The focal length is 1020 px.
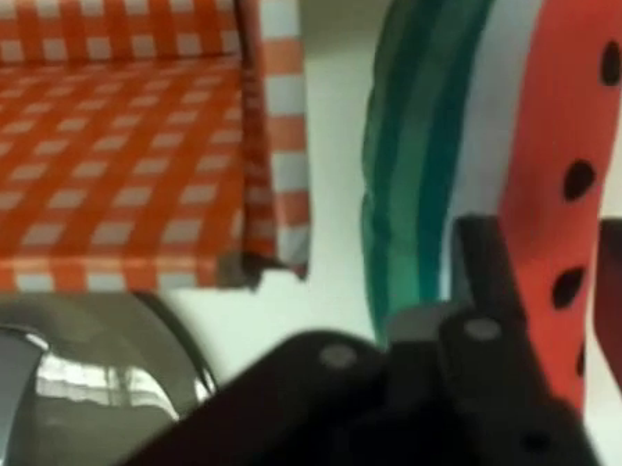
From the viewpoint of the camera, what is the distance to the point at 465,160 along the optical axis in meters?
0.166

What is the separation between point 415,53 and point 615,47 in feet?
0.128

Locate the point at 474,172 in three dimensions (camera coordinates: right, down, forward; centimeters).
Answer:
(2.7, -1.0, 16.7)

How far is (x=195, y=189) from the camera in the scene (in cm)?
16.2

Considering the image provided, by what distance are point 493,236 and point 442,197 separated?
0.016 m

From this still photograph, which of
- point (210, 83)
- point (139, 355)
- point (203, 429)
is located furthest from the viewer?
point (139, 355)

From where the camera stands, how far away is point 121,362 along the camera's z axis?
0.258 meters

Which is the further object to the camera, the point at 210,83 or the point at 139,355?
the point at 139,355

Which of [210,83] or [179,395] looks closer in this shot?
[210,83]

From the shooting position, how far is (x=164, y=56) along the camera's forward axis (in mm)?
235

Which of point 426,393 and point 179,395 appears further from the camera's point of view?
point 179,395

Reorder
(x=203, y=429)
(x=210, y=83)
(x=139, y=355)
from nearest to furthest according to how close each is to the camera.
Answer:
(x=203, y=429), (x=210, y=83), (x=139, y=355)

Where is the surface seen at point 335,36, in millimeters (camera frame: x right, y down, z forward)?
(6, -45, 232)

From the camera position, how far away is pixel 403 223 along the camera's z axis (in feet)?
0.568

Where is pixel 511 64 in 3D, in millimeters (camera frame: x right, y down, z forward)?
(33, -28, 166)

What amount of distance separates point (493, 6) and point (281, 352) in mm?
73

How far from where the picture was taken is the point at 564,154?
0.583 feet

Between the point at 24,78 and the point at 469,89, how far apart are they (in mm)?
112

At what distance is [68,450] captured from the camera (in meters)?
0.263

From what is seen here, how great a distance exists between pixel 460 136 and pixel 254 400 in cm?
6.8

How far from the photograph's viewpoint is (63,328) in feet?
0.847

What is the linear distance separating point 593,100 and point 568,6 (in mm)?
19

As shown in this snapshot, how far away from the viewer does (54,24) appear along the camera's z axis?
9.27 inches
